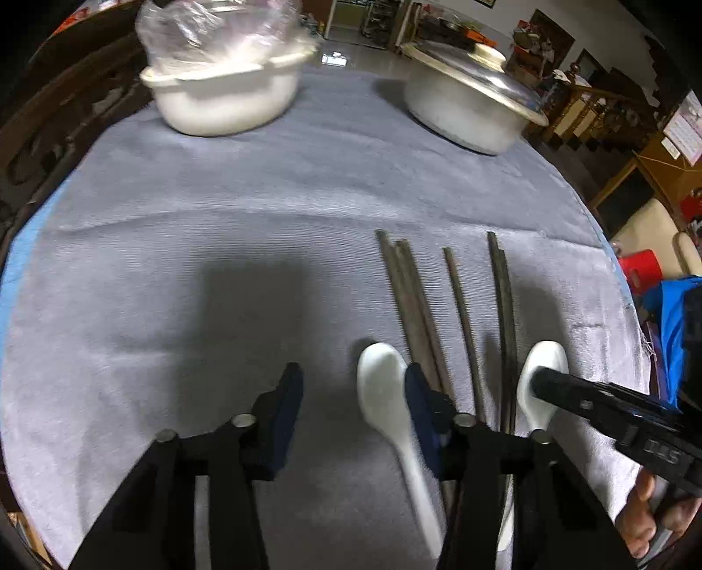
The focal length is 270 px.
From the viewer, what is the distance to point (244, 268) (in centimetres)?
15.7

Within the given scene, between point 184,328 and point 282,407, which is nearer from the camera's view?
point 282,407

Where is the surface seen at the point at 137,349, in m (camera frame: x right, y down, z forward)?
(-0.126, 0.029, 0.121)

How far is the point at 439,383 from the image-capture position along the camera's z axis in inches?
5.95

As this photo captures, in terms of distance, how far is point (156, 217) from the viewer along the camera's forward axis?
0.16 m

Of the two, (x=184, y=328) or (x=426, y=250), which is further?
(x=426, y=250)

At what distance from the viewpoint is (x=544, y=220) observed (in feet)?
0.87

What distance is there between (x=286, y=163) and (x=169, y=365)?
0.590 ft

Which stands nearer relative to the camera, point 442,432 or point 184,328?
point 442,432

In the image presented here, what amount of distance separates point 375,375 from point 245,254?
10.8cm

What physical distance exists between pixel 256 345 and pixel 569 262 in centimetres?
34.0

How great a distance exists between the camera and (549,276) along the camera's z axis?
0.723 ft

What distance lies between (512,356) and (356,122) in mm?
282

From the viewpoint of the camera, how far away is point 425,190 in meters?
0.22

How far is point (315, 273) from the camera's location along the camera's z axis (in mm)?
165

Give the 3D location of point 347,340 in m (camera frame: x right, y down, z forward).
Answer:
(-0.002, 0.023, 0.153)

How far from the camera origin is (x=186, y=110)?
0.16m

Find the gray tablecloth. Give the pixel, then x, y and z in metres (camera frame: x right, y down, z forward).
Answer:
(220, 246), at (-0.086, -0.036, 0.159)
